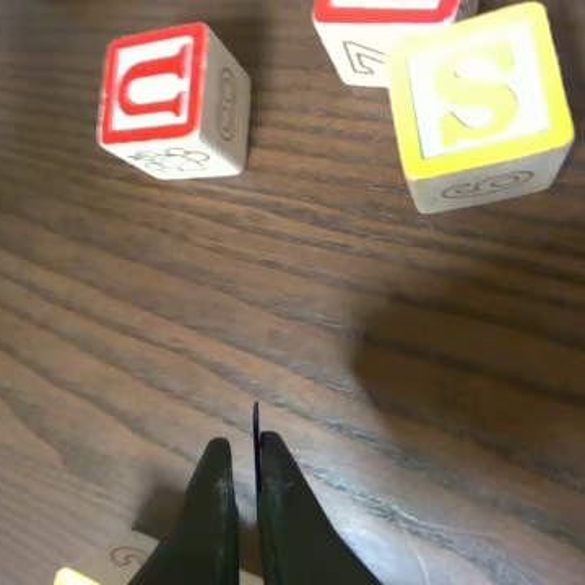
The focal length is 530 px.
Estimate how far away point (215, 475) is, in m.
0.077
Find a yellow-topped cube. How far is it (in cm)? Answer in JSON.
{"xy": [480, 99], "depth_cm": 10.1}
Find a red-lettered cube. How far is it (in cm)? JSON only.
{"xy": [176, 82], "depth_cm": 13.0}
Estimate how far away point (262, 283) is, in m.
0.148
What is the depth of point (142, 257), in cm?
16.5
